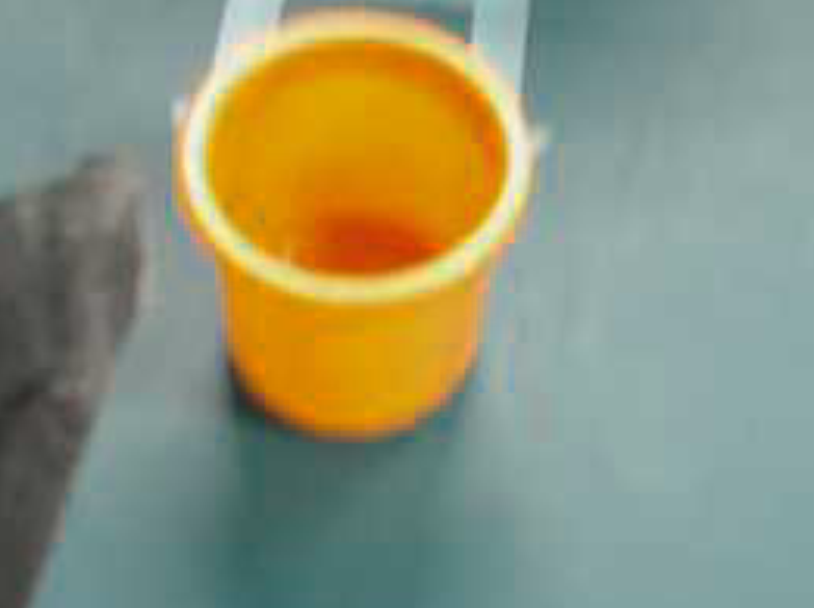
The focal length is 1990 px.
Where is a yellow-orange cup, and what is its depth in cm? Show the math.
Position in the image: (350, 151)
Edge pixels: (220, 266), (531, 163)
Size in the image = sqrt((531 - 220)**2 + (266 - 163)**2) = 328 px
True size ~ 5.4 cm
Depth = focal length * true size / size in the image = 1990 * 5.4 / 328 = 32.8 cm
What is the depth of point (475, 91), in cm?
33.6
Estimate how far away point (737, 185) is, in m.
0.41
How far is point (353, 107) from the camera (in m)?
0.35
